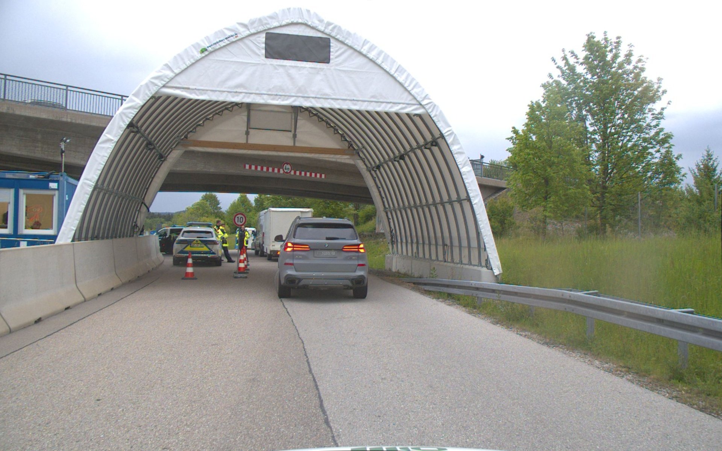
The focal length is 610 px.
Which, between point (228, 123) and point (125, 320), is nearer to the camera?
point (125, 320)

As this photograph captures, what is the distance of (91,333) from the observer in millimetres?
8783

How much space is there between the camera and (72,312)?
11.0 meters

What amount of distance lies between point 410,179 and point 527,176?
6318 millimetres

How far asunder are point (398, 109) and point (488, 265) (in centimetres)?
472

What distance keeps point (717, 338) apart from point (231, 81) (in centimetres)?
1171

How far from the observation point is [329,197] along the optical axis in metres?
53.0

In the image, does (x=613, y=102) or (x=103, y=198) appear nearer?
(x=103, y=198)

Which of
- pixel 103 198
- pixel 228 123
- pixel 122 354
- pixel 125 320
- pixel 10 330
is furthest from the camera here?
pixel 228 123

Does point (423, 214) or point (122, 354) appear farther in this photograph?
point (423, 214)

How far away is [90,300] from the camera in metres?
12.4

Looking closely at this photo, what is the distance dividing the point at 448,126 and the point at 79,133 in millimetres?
21953

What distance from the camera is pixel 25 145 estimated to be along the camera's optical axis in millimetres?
29008

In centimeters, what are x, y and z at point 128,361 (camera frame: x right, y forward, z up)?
(-269, 686, -150)

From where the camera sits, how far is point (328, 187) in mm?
46617

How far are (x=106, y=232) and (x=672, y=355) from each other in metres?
15.8

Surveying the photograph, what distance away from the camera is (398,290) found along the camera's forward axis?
15734 mm

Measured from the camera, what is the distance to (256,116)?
24.6 metres

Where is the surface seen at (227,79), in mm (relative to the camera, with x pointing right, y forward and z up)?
(-3346, 14561, 3268)

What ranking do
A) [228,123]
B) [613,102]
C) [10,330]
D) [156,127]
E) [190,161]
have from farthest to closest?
1. [190,161]
2. [613,102]
3. [228,123]
4. [156,127]
5. [10,330]

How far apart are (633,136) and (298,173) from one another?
19.6 metres

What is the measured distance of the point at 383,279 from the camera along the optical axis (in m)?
20.4

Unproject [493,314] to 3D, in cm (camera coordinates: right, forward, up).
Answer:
(240, 1152, -167)
